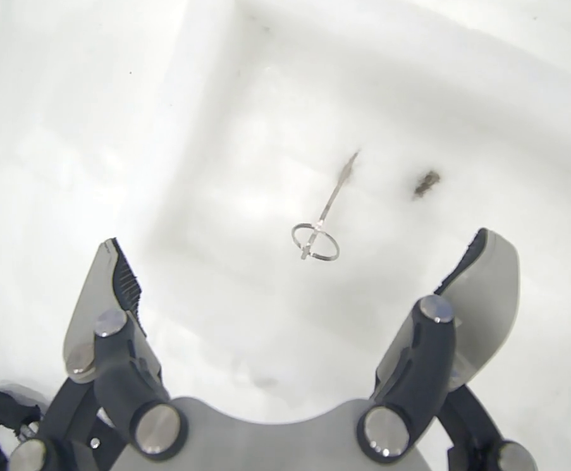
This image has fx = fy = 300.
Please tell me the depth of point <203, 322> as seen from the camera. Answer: The camera is 7.8 in from point <203, 322>.
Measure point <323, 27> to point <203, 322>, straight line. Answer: Roughly 7.1 in in a straight line.
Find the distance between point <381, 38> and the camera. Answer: 4.9 in from the camera.
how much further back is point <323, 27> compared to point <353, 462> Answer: 3.0 in farther.
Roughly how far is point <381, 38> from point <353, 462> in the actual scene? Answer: approx 5.8 in
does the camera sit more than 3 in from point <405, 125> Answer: yes
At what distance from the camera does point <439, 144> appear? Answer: I'd say 5.3 in.
